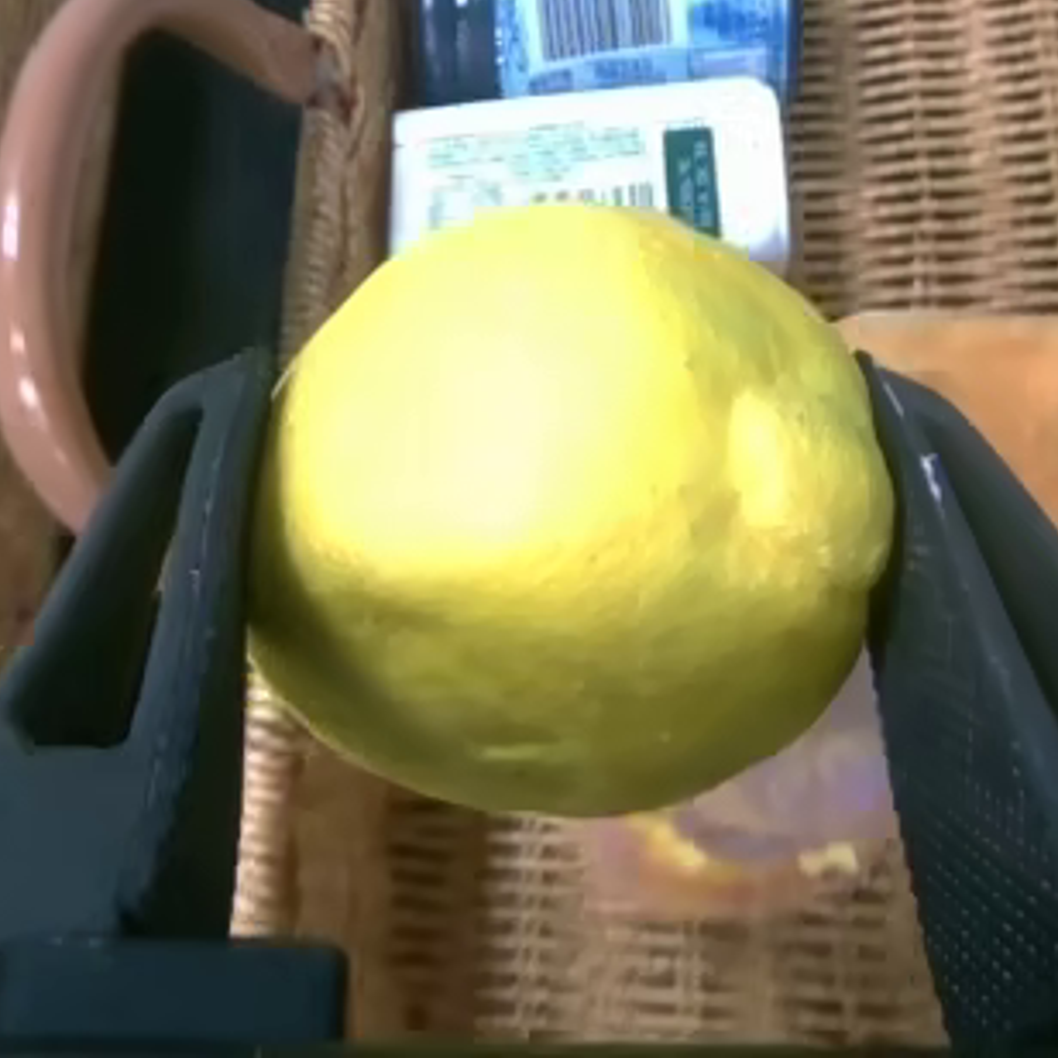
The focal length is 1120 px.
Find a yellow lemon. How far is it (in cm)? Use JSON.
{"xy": [565, 513], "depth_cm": 9.6}
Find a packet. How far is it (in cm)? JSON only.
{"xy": [592, 149], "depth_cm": 22.3}
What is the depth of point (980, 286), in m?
0.242
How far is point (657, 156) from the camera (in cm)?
22.0
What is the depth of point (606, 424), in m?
0.098
